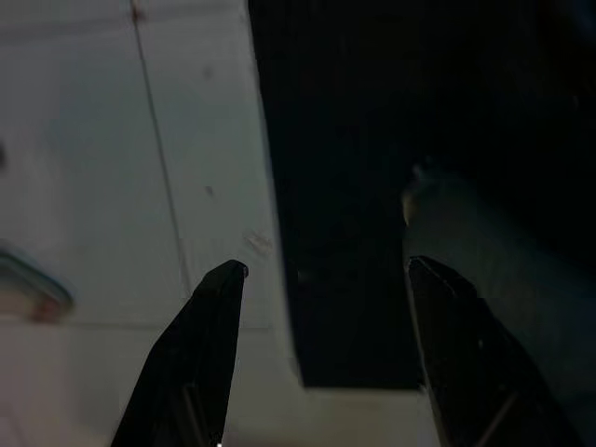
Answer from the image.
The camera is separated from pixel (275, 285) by 65.5 centimetres.
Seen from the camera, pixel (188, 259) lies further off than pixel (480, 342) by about 60.6 centimetres.
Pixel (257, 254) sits 64.2 centimetres from the camera.
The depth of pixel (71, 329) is 78.5 centimetres.
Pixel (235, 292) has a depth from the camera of 9.5 centimetres.
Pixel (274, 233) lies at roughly 62.5 centimetres from the camera.
